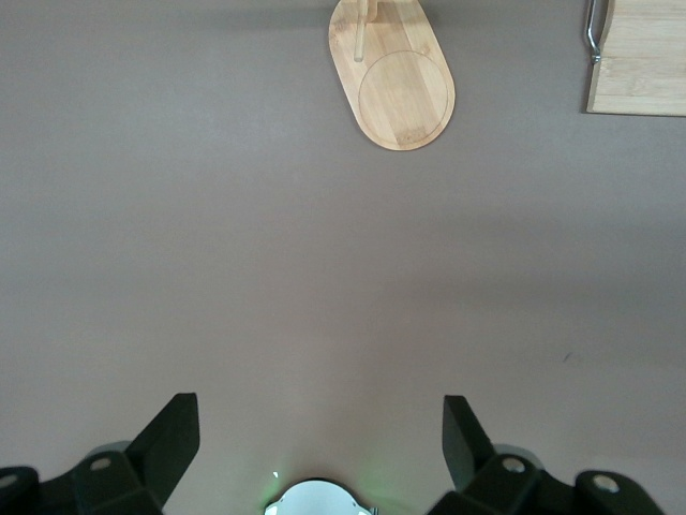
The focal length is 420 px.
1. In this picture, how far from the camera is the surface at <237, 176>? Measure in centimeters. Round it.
60 centimeters
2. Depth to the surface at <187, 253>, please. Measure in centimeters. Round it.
63 centimeters
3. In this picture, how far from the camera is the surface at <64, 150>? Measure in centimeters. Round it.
61 centimeters
